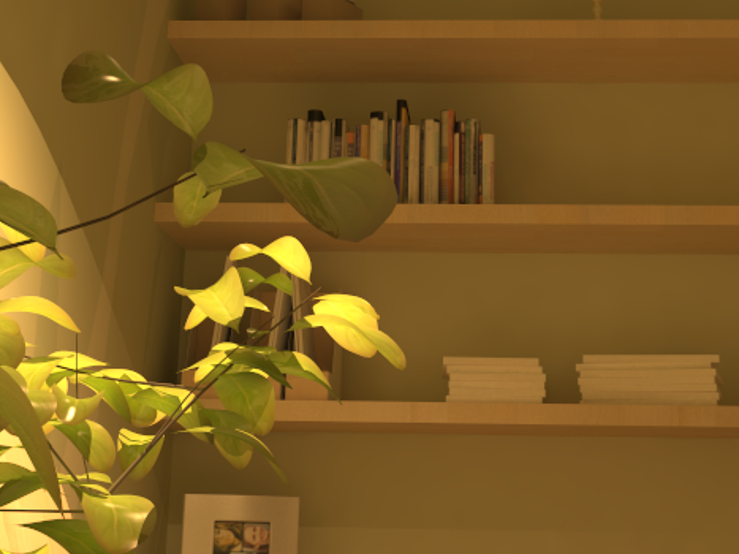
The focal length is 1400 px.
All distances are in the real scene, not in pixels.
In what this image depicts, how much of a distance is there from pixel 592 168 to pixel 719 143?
29 cm

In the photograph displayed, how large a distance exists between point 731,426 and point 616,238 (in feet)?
1.53

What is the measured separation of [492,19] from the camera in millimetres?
3237

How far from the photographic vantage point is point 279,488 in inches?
121

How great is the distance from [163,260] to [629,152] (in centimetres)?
106

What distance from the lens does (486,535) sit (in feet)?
9.93

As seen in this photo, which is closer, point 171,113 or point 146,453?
point 171,113

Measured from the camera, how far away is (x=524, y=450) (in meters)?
3.05

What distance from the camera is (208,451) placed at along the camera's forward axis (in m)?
3.11

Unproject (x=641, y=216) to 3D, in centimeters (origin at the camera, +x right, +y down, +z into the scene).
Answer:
(55, -12, 282)

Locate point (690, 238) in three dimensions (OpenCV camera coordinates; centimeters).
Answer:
(68, -8, 293)

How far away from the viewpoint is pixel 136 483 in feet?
9.25

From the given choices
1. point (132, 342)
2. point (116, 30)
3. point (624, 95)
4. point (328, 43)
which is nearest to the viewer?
point (116, 30)

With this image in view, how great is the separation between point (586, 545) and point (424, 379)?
488 millimetres

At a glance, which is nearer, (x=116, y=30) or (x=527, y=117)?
(x=116, y=30)

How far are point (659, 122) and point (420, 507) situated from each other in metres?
1.01

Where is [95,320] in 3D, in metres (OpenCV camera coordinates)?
(-0.48, 0.07, 2.50)

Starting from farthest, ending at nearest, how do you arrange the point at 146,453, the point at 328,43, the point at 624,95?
the point at 624,95, the point at 328,43, the point at 146,453

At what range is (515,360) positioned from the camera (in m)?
2.80

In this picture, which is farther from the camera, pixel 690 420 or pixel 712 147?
pixel 712 147

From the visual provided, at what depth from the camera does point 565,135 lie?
317 centimetres

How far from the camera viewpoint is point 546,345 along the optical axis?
10.1 feet

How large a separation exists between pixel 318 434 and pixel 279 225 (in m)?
0.49
